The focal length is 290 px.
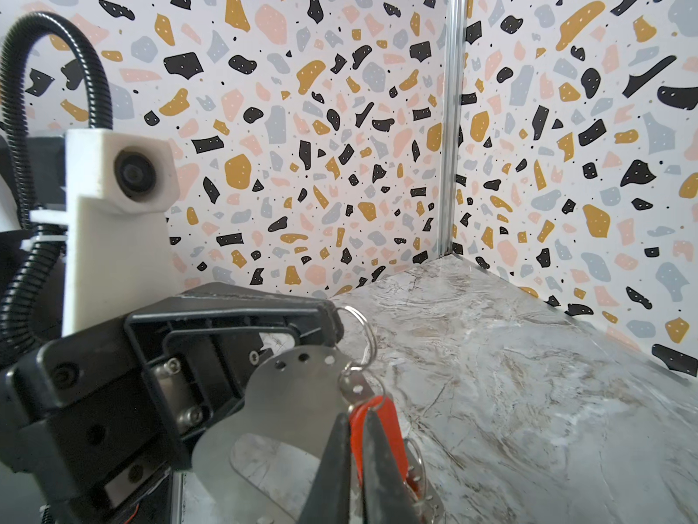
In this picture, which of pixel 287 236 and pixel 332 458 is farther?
pixel 287 236

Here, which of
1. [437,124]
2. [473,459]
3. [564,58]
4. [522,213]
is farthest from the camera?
[437,124]

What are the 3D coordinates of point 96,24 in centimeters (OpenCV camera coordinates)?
(-39.6, -34.9, 46.7)

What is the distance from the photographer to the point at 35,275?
0.130 meters

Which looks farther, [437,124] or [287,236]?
[437,124]

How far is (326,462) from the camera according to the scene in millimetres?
72

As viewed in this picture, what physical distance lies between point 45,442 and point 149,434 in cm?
3.2

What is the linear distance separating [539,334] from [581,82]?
0.429m

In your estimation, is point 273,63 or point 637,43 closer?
point 637,43

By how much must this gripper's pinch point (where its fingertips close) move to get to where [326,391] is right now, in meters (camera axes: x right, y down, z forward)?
(-0.009, -0.006, 0.011)

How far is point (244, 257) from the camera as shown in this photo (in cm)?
68.7

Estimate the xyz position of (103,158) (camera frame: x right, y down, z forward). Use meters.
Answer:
(-0.093, -0.037, 0.114)

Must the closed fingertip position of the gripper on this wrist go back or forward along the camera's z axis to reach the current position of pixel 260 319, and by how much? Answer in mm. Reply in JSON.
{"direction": "forward", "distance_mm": 18}

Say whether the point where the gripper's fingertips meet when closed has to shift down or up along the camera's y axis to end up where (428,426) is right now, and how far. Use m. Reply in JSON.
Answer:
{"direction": "down", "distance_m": 0.173}

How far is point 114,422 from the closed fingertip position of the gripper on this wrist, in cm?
8.7

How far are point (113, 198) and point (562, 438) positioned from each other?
53.0cm

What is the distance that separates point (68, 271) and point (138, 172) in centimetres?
4.5

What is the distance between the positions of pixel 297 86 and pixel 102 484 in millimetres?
656

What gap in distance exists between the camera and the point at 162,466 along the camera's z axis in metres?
0.123

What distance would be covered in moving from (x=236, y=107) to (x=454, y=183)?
581 mm

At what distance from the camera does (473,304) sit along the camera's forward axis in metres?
0.654

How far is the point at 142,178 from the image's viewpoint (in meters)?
0.130

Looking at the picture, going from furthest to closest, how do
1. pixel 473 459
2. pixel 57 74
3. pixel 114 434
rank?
pixel 57 74
pixel 473 459
pixel 114 434

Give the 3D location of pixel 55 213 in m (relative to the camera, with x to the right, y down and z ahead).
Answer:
(-0.113, -0.017, 0.116)

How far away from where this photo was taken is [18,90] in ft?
0.396

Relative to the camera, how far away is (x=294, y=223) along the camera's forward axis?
0.708m

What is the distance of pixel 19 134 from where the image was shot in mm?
119
